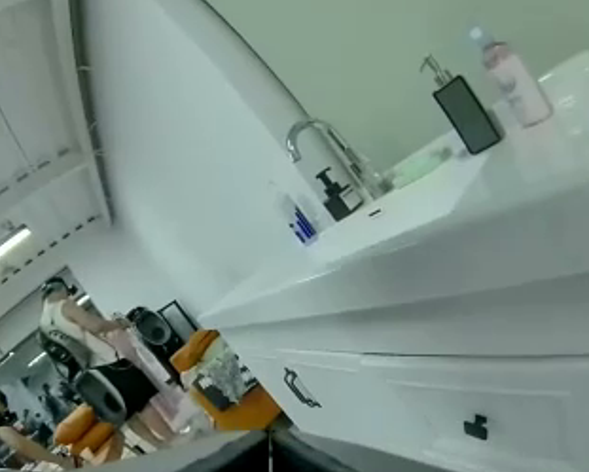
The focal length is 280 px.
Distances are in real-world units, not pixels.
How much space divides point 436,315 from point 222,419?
123.0cm

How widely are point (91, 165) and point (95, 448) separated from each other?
9.140 ft

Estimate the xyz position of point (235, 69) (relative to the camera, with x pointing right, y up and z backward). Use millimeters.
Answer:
(-204, 612, -989)

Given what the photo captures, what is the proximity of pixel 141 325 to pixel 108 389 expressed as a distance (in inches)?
60.06

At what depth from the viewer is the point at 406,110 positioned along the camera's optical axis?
2.656ft

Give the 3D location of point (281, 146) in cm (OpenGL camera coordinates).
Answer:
(-4.3, 30.3, -97.2)

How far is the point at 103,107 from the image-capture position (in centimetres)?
198.2

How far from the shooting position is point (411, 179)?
0.60 metres

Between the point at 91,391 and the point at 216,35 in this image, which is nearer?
the point at 216,35

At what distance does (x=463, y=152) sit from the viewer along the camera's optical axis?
50.9cm

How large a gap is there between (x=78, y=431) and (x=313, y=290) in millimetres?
2235

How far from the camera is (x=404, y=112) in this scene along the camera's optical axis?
81.5cm

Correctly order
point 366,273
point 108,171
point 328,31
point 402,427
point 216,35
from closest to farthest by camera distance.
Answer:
point 366,273, point 402,427, point 328,31, point 216,35, point 108,171

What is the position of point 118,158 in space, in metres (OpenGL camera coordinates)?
(-1.571, 0.752, -2.352)

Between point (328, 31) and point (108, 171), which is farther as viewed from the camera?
point (108, 171)

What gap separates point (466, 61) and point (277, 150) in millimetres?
619

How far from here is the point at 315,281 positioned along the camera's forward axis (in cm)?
28.8

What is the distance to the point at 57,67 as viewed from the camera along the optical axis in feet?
5.55

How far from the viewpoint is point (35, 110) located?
1.83 metres

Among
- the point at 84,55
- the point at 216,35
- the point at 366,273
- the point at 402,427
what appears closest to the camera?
the point at 366,273

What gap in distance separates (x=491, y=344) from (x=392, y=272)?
0.386 ft

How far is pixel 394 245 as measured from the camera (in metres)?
0.20
